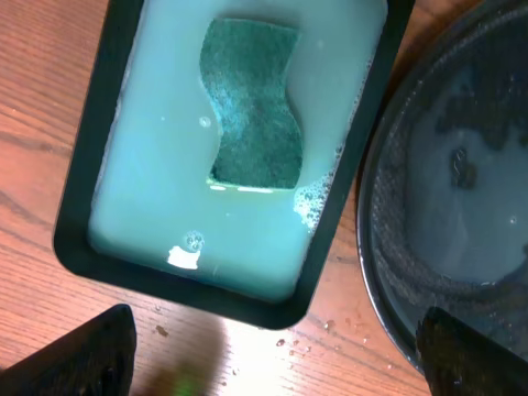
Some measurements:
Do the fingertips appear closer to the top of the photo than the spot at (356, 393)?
Yes
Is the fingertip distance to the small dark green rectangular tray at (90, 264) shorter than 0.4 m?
Yes
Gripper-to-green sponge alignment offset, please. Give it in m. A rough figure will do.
Left by 0.02 m / up by 0.06 m
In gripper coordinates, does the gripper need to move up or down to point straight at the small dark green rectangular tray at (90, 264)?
Down
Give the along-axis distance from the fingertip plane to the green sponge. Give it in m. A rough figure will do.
0.19 m
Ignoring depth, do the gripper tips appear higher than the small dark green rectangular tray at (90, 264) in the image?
No
